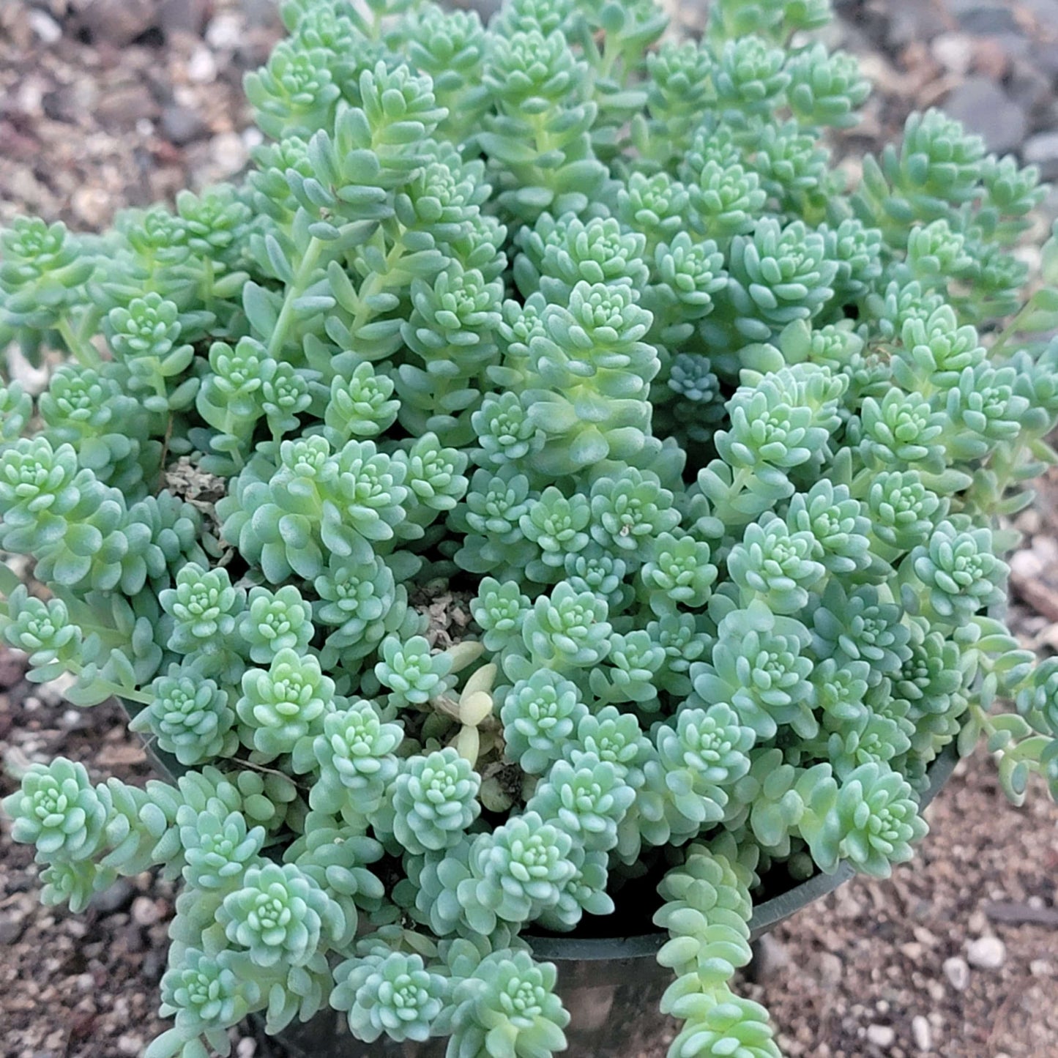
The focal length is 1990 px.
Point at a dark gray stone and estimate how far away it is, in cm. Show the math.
Location: (988, 113)
Endpoints: (955, 89), (1022, 140)
Size in pixels = √((1022 − 955)² + (140 − 89)²) = 84 px
Real size ≈ 2.4 cm
Depth = focal length × real size / size in pixels = 1990 × 2.4 / 84 = 56.9 cm
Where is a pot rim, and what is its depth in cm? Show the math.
Location: (760, 913)
Endpoints: (541, 958), (960, 758)
Size in pixels = √((960 − 541)² + (958 − 758)²) = 464 px
Real size ≈ 8.5 cm
Depth = focal length × real size / size in pixels = 1990 × 8.5 / 464 = 36.5 cm
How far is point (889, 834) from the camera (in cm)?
33.8
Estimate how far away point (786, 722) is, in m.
0.351
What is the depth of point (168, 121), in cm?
54.3
